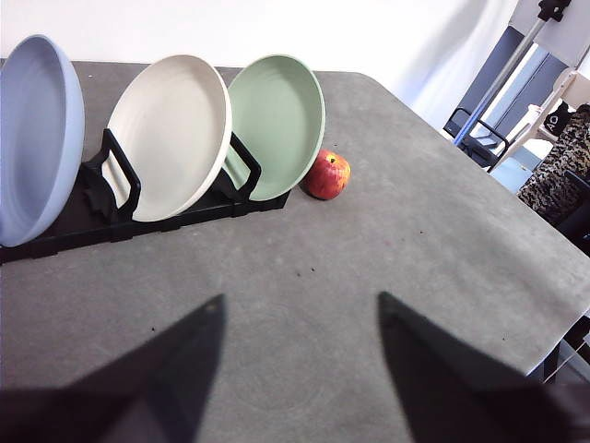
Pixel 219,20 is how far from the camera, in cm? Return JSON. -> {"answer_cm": 82.2}
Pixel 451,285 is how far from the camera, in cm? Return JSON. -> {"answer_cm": 64.0}
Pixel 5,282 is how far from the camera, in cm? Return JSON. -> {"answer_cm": 39.9}
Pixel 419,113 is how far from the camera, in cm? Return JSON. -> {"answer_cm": 159.9}
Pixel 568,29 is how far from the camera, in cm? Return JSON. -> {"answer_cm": 115.4}
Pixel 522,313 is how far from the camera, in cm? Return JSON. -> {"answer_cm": 65.3}
